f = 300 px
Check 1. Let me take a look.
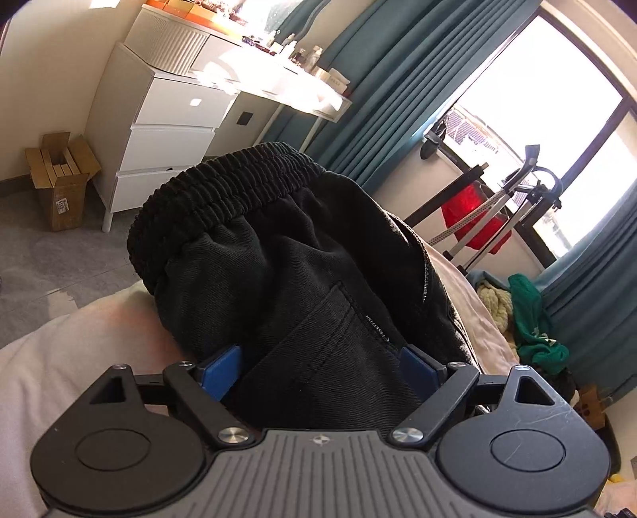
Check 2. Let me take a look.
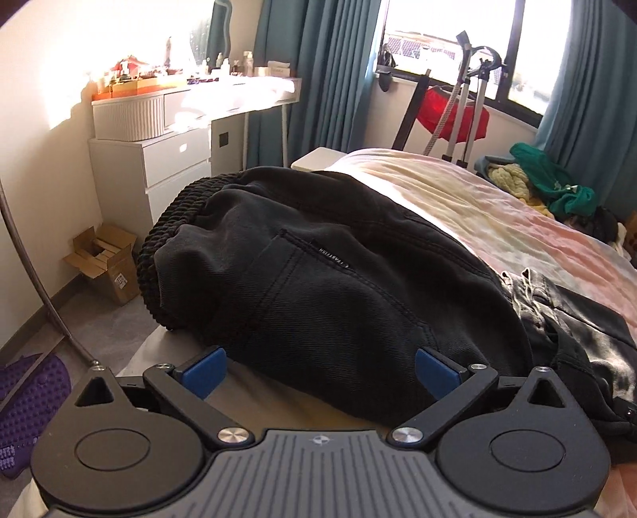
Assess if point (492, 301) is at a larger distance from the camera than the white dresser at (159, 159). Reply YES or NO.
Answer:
NO.
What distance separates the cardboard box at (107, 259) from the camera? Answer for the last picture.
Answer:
2.9 feet.
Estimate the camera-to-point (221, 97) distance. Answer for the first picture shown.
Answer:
2.6 feet.
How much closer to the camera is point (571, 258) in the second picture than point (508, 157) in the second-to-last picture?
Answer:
3.2 feet.
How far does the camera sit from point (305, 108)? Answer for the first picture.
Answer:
4.0 feet.
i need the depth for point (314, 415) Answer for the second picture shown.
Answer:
0.7 feet.
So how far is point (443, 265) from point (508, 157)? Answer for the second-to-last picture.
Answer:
4.9 feet.
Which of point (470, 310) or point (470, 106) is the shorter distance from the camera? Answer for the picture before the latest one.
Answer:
Point (470, 310).
